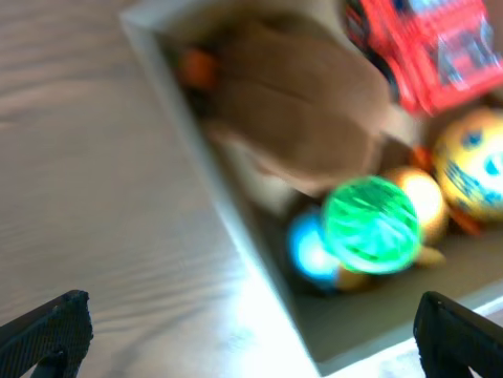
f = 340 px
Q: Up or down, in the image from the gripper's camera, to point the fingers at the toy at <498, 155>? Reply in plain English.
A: Needs to go up.
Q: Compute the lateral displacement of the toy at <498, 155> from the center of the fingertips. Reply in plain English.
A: About 13.2 centimetres to the right, I think.
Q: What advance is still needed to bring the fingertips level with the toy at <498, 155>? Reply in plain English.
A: 9.7 centimetres more.
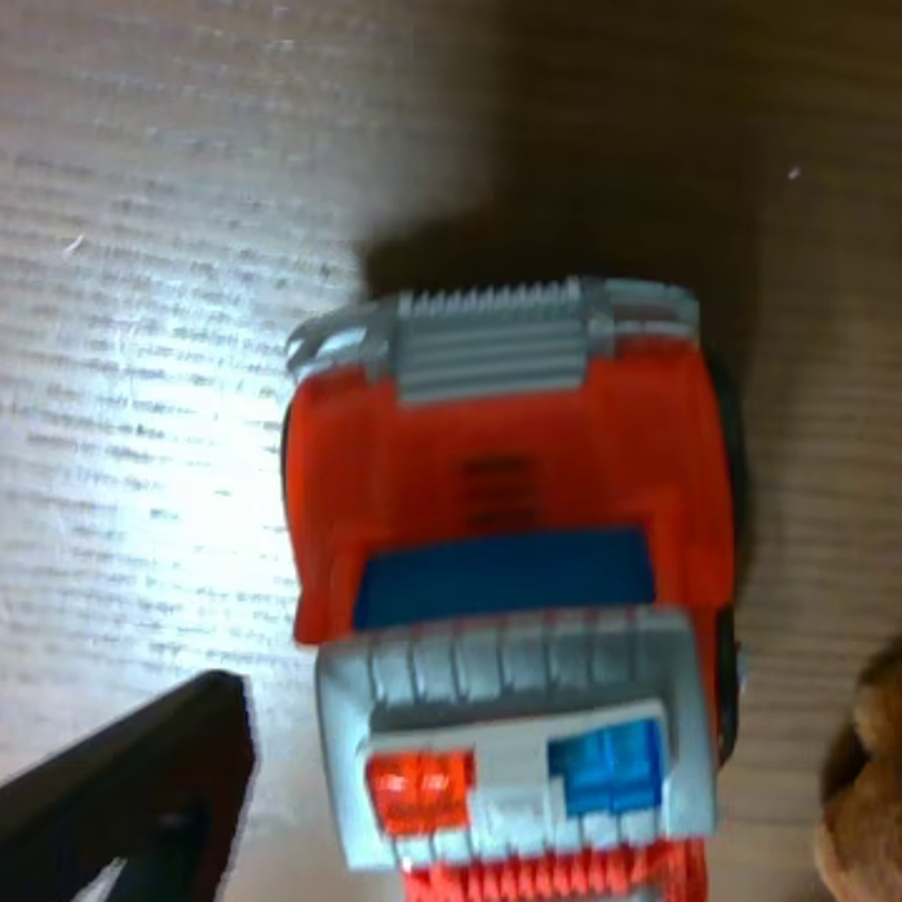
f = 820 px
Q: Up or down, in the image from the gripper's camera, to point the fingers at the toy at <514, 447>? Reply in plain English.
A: Needs to go up.
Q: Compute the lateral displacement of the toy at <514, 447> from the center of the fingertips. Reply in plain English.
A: About 0.6 centimetres to the left, I think.
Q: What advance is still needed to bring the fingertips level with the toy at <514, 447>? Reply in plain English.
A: 1.5 centimetres more.
